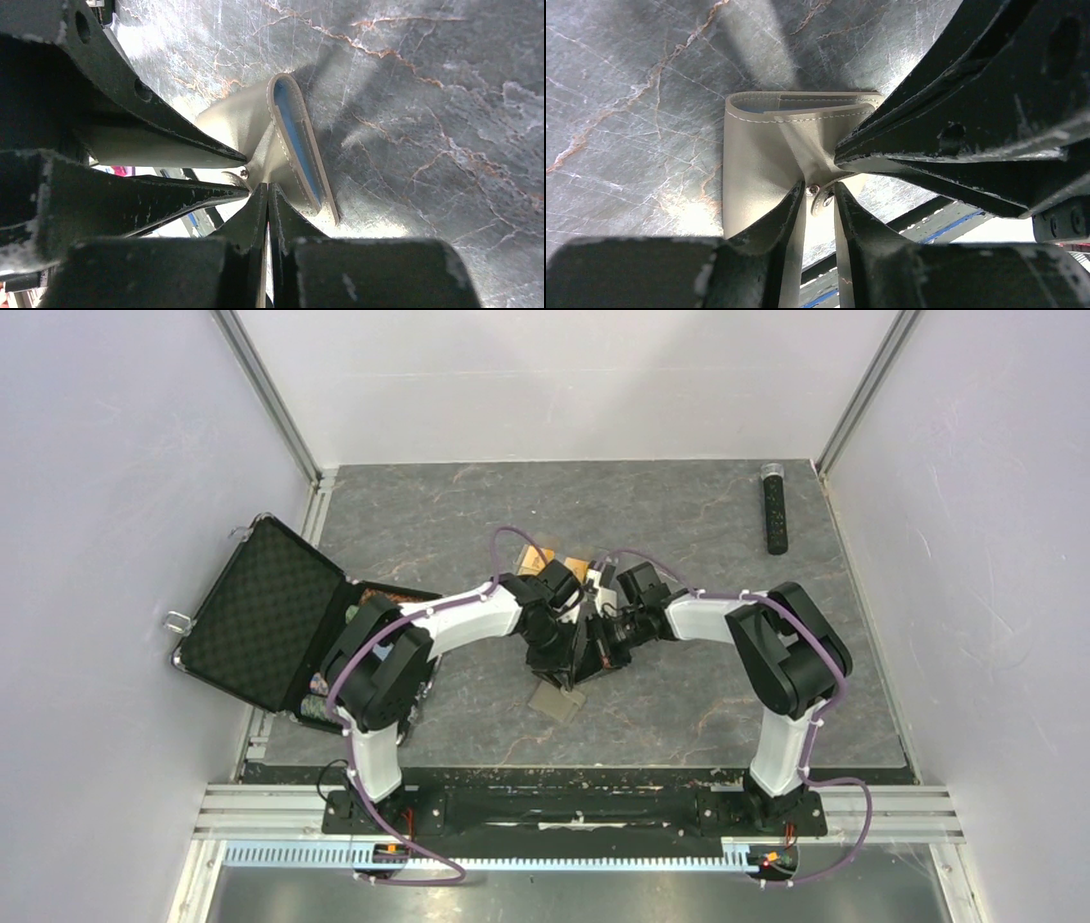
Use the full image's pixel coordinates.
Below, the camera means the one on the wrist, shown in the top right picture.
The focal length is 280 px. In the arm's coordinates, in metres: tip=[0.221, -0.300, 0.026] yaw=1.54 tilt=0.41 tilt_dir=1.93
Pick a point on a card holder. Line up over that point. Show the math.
Card holder: pixel (761, 154)
Where the gripper would land: (818, 189)
Error right in the picture ≈ -0.026 m
Error up in the picture ≈ 0.031 m
Picture right, in the arm's axes = (cos(yaw), sin(yaw)) = (cos(1.54), sin(1.54)) = (0.031, 1.000)
Picture up, in the arm's axes = (-sin(yaw), cos(yaw)) = (-1.000, 0.031)
Move = error right × picture right + error up × picture up = -0.026 × (0.031, 1.000) + 0.031 × (-1.000, 0.031) = (-0.032, -0.025) m
New position = tip + move = (0.221, -0.300) + (-0.032, -0.025) = (0.189, -0.325) m
Distance to move = √((-0.032)² + (-0.025)²) = 0.041 m
Already lined up (within 0.02 m)? 0.041 ≥ 0.02, so no
